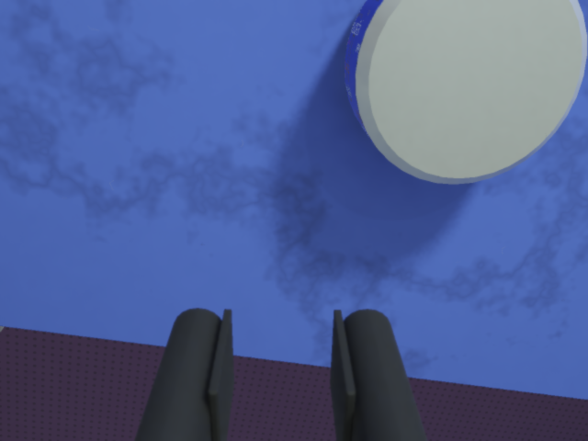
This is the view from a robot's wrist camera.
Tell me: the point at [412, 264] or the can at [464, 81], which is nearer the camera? can at [464, 81]
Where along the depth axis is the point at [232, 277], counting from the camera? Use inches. 10.2
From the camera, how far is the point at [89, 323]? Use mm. 264
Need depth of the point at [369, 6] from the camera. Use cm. 19.3
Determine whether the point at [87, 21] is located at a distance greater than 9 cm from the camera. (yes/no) Yes
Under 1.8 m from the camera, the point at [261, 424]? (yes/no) Yes
